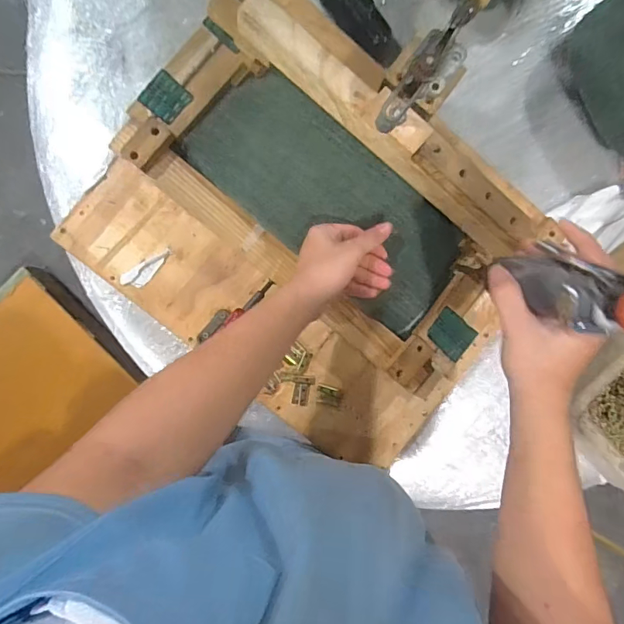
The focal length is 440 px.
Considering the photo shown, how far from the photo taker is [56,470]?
0.878 ft

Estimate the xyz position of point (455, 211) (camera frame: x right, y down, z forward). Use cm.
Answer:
(16.3, -11.4, 49.7)

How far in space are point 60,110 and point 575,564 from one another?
0.74 m

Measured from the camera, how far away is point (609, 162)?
2.005 feet

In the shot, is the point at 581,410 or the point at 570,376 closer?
the point at 570,376

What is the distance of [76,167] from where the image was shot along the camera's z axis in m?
0.59

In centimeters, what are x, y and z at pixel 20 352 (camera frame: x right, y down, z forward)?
(-84.6, 11.8, 127.3)

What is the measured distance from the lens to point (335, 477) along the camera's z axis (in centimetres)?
33.9

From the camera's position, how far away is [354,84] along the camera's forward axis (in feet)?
1.55

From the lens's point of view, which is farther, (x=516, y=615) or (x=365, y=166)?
(x=365, y=166)

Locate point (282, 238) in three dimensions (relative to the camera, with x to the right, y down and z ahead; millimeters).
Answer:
(-36, -88, 529)

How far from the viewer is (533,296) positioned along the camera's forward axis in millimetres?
364

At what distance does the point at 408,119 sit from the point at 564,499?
38.2cm

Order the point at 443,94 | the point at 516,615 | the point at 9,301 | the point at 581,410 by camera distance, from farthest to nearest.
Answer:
the point at 9,301 → the point at 581,410 → the point at 443,94 → the point at 516,615

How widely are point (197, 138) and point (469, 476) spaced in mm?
581

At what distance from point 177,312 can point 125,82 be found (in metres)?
0.32

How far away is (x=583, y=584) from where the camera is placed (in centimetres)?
32.4

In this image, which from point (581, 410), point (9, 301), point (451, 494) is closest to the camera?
point (581, 410)

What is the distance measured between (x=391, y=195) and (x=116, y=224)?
0.35m

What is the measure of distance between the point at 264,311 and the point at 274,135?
9.52 inches

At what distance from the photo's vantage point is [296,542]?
0.741ft

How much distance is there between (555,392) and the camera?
1.192 feet
